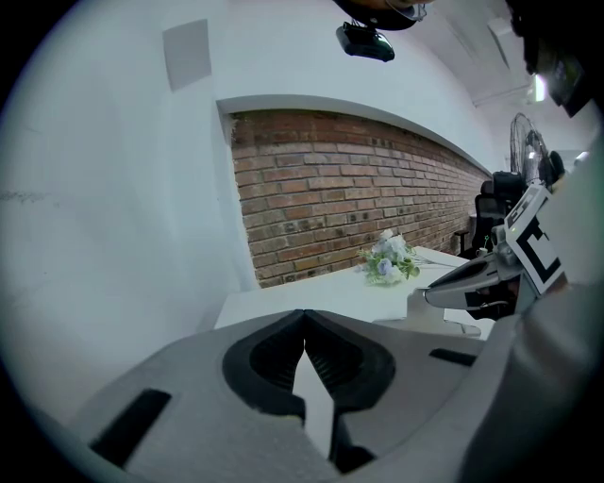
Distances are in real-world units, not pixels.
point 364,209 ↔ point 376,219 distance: 9.6 cm
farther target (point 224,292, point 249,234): point 249,234
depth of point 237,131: 49.0 cm
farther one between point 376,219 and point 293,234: point 376,219
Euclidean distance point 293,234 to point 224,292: 36.6 cm
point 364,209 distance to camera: 70.7 cm
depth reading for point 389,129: 67.2 cm
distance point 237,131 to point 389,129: 86.8 cm
